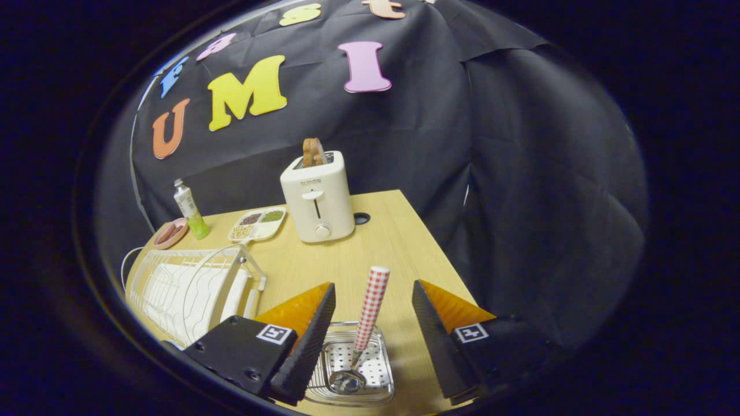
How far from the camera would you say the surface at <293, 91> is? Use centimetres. 45.4 cm.
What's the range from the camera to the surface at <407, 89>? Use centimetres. 52.2 cm.
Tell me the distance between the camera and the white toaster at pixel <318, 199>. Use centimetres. 30.9 cm.
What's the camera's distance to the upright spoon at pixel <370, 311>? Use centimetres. 11.2 cm.
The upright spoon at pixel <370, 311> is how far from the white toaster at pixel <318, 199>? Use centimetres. 24.3 cm.
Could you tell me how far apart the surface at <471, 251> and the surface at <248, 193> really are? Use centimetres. 97.8 cm.
